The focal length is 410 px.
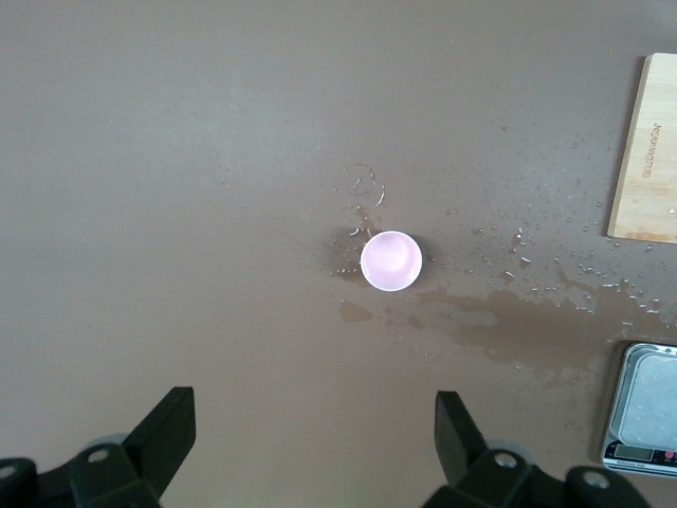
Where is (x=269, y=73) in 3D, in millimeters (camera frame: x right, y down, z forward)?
(-100, -256, 564)

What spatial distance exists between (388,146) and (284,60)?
0.608 feet

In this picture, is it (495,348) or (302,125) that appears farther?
(495,348)

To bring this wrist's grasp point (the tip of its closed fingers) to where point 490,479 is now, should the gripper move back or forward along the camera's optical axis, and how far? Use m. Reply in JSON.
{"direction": "back", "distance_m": 0.067}

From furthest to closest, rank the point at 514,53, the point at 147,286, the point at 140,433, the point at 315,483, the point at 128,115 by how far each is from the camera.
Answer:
the point at 315,483 → the point at 147,286 → the point at 128,115 → the point at 514,53 → the point at 140,433

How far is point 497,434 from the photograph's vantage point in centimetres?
64.0

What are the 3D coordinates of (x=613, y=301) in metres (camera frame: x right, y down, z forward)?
(0.396, 0.062, 0.593)

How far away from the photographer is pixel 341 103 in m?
0.566

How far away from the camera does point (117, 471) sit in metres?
0.098

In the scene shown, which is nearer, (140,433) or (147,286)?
(140,433)

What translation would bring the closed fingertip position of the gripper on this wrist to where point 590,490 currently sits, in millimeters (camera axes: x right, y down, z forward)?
(67, -10, -72)

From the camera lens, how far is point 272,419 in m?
0.655

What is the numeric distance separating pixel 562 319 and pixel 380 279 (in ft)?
0.932

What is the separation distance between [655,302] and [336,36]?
1.934 feet

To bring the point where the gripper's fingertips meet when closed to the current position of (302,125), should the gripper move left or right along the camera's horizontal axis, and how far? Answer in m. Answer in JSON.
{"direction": "left", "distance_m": 0.045}

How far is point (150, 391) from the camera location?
0.657 metres

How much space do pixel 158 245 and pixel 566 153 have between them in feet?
1.974

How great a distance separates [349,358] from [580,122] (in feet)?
1.534

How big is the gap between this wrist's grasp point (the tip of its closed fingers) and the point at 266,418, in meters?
0.540

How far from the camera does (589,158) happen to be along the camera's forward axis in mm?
561

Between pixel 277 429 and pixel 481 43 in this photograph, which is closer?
pixel 481 43

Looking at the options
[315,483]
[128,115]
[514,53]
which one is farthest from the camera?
[315,483]

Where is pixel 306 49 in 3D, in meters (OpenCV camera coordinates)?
(-0.049, -0.285, 0.556)

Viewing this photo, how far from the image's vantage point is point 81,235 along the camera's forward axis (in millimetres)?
618

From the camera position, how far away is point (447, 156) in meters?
0.571

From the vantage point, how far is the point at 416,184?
0.580m

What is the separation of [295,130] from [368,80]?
0.397ft
